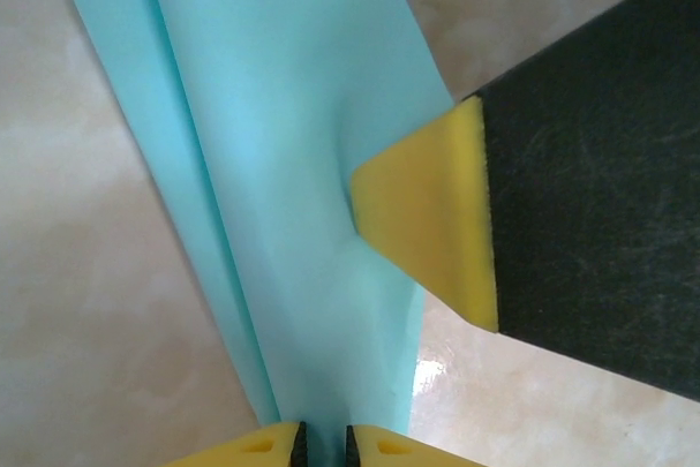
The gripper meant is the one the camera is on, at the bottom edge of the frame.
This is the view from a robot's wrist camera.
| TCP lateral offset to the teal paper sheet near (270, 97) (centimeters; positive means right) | -1.2 |
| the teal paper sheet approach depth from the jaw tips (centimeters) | 3.0 |
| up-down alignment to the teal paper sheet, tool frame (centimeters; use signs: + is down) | -6.5 |
